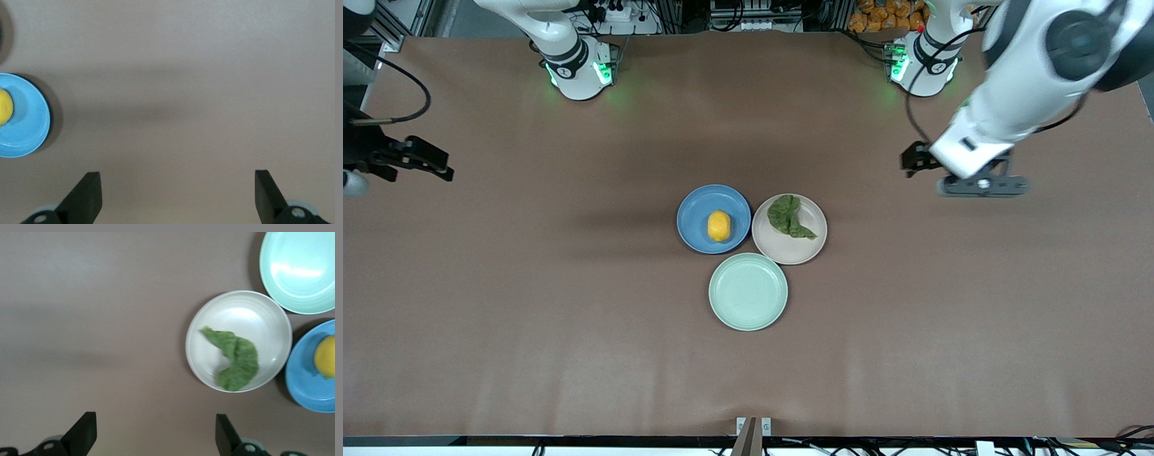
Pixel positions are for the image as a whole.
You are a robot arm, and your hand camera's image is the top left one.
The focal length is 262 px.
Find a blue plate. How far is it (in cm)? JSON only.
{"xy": [29, 126], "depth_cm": 60.2}
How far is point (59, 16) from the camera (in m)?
0.57
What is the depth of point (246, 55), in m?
0.58
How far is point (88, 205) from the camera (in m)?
0.13
